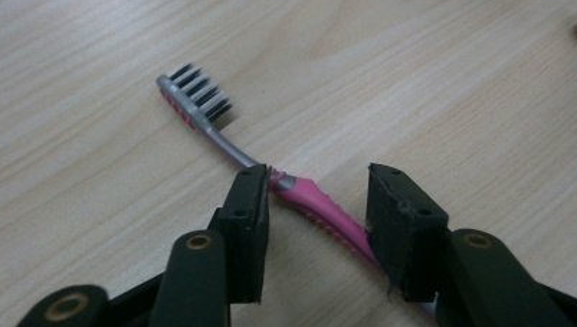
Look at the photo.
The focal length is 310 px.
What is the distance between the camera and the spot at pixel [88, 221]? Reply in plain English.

0.115 metres.

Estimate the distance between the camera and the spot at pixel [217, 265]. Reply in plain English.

Estimated at 0.060 metres.

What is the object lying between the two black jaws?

A toothbrush

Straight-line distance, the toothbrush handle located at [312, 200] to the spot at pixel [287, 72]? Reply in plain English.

About 0.059 metres.

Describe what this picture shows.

A pink and grey toothbrush lies on a light wood-grain surface, with the two black jaws of a gripper on either side of its handle.

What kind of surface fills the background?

It is a light, wood-grain surface, probably a tabletop.

